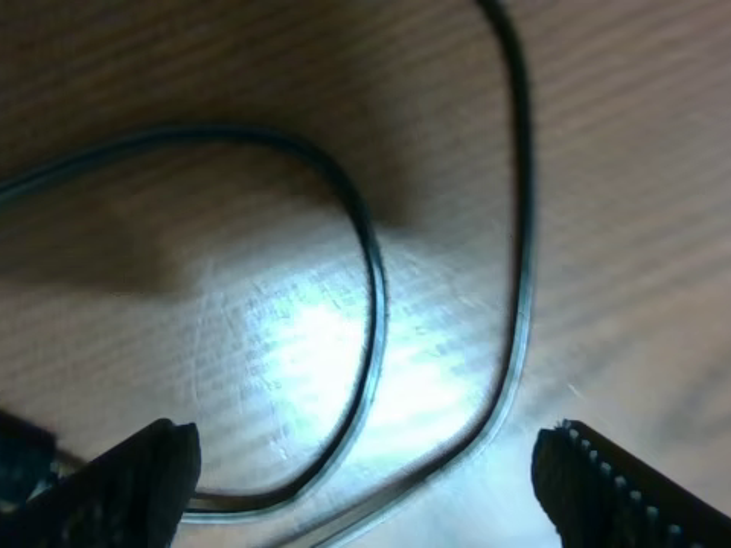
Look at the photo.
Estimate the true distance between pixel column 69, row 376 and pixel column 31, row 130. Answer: around 2.4 inches
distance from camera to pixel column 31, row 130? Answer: around 4.1 inches
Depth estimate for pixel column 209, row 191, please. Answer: around 4.6 inches
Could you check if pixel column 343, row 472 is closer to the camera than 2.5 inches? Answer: no
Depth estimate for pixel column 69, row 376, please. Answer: around 4.9 inches
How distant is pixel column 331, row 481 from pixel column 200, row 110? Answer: around 4.4 inches
